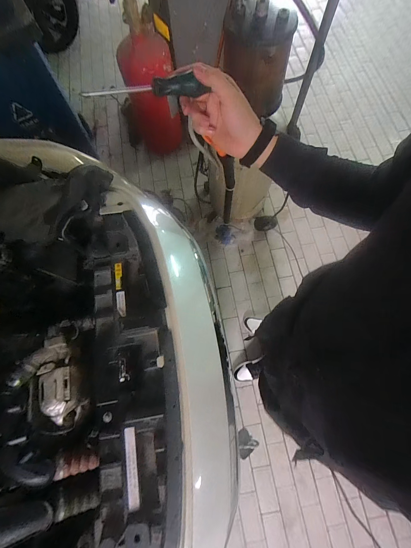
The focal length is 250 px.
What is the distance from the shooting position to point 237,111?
0.35 meters

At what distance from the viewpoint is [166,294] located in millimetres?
721

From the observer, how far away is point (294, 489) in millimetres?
1279

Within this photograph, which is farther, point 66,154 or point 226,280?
point 226,280

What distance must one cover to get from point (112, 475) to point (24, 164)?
94.4cm

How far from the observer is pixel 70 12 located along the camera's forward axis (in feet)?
6.18

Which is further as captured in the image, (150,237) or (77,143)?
(77,143)

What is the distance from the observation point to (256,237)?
67.31 inches

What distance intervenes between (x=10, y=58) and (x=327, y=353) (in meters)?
1.60

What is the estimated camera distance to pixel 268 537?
1225 millimetres

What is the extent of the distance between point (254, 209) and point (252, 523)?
1688 mm

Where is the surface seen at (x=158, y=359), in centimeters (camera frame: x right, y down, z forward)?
(-12.4, 22.8, 65.6)

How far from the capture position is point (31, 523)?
2.111 ft

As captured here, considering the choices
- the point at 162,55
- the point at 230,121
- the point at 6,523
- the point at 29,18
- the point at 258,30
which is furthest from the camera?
the point at 162,55

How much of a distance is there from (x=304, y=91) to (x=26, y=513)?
170.4 centimetres

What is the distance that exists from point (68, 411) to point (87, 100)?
6.980ft

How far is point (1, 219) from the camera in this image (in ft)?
2.56

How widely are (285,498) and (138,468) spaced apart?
1.09m

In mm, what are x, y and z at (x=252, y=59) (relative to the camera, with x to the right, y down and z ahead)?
(181, -834, 960)

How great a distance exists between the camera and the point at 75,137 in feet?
4.68

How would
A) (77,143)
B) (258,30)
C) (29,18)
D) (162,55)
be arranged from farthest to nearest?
(77,143) > (162,55) > (29,18) > (258,30)

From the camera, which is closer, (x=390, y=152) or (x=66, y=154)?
(x=66, y=154)

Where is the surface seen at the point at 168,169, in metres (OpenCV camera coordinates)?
(-0.279, -0.781, 1.842)
